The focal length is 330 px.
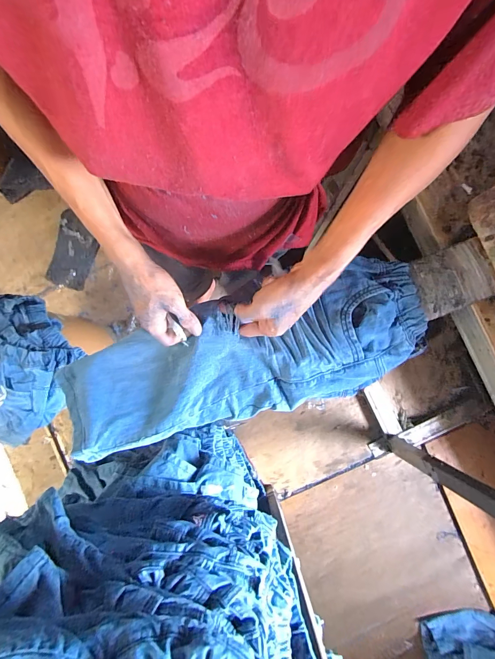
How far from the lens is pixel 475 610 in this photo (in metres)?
1.32

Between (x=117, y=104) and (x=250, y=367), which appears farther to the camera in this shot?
(x=250, y=367)

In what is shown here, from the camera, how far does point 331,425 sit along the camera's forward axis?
1.35 metres

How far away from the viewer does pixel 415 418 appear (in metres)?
1.30

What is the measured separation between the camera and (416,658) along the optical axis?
1274mm

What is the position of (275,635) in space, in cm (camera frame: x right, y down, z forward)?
(3.9, 42.5, 45.4)

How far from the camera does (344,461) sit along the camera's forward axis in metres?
1.34

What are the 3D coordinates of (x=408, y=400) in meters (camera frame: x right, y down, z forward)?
(0.651, 0.287, 1.324)

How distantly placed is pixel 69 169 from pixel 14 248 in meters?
1.42

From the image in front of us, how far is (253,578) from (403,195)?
0.55 m

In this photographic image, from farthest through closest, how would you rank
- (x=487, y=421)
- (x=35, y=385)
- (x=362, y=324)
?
(x=487, y=421) → (x=35, y=385) → (x=362, y=324)

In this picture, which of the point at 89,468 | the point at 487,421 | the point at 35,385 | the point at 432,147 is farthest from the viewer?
the point at 487,421

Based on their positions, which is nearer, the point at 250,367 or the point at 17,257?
the point at 250,367

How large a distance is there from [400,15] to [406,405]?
1.35m

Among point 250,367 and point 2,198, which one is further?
point 2,198

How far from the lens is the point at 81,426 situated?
0.50 meters

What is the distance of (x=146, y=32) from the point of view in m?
0.18

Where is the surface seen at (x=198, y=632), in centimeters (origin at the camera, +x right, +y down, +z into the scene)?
(-5.0, 30.5, 32.9)

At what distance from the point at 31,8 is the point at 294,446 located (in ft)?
4.50

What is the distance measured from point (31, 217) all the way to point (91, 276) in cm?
39.4

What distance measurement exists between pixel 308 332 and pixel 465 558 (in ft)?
4.74

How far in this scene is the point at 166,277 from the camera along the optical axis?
0.41 m

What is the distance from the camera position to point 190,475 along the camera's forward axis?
86.2 cm
